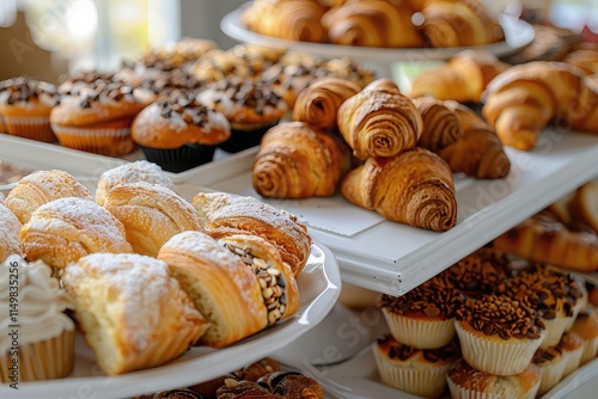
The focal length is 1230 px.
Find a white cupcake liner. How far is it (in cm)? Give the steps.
Location: (496, 351)
Opposite edges: (461, 347), (532, 356)
Size in pixels = √((532 − 461)² + (356 − 347)²) = 72 px
Actual size ≈ 5.9 cm
Distance = focal length × actual size / size in pixels = 1230 × 5.9 / 72 = 100.8 cm
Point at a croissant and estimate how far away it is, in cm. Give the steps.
Location: (255, 223)
Opposite edges: (193, 198), (310, 247)
Size in pixels = √((310 − 193)² + (247 − 198)²) = 127 px
Actual size ≈ 8.7 cm
Distance = focal length × actual size / size in pixels = 1230 × 8.7 / 127 = 84.3 cm
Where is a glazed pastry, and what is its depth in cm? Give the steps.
Location: (132, 311)
Opposite edges: (68, 265), (185, 350)
Size in pixels = √((185 − 68)² + (350 − 265)²) = 145 px
Actual size ≈ 8.6 cm
Distance = focal length × actual size / size in pixels = 1230 × 8.6 / 145 = 73.0 cm
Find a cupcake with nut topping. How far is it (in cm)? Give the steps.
Location: (179, 132)
Opposite edges: (132, 133), (230, 130)
Size in pixels = √((230 − 132)² + (133 − 130)²) = 98 px
Actual size ≈ 8.5 cm
Distance = focal length × actual size / size in pixels = 1230 × 8.5 / 98 = 106.7 cm
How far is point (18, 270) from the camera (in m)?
0.728
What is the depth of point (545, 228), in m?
1.250
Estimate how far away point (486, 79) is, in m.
1.326
